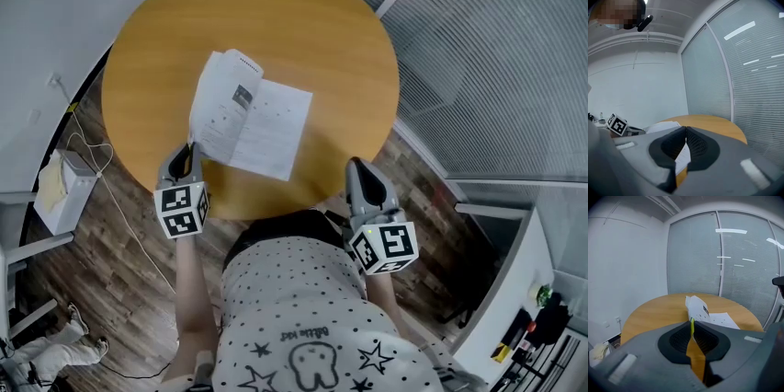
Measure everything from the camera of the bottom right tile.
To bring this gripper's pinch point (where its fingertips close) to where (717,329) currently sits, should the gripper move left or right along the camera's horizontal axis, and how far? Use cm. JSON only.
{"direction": "right", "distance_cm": 2.0}

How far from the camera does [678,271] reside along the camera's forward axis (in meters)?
1.106

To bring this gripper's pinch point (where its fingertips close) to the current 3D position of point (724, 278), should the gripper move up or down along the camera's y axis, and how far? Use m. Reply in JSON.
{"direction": "up", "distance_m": 0.280}

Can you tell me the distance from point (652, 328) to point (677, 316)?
15.5 centimetres

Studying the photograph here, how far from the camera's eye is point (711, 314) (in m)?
0.341

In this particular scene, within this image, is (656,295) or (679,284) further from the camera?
(656,295)

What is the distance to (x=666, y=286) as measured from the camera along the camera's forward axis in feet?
4.514

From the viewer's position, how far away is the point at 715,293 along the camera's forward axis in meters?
0.858

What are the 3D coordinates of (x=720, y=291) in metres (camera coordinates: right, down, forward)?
(0.532, -0.044, 0.794)

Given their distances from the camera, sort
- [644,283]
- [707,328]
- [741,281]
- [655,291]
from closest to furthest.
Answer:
[707,328] < [741,281] < [644,283] < [655,291]

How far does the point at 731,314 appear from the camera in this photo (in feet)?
1.093

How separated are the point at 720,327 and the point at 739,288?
0.951 meters

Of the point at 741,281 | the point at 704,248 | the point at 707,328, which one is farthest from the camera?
the point at 704,248

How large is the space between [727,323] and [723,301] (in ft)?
1.328

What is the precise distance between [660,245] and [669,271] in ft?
2.502

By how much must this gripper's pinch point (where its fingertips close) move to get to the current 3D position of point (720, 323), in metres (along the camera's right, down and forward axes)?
(0.158, 0.108, 0.144)

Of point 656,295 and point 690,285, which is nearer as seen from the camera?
point 690,285

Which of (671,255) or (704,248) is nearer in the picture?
(704,248)

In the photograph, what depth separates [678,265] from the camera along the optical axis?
108.4 centimetres

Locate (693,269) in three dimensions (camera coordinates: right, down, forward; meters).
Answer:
(0.125, -0.425, 0.950)

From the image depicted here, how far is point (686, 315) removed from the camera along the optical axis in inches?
14.35

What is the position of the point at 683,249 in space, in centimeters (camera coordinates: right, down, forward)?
(-7.3, -85.9, 94.8)

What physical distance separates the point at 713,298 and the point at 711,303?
0.628 feet

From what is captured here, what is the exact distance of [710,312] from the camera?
0.377m

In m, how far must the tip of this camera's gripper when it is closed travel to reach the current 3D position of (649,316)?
0.362

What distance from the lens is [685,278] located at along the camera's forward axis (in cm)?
106.1

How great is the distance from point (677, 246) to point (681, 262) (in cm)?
38.4
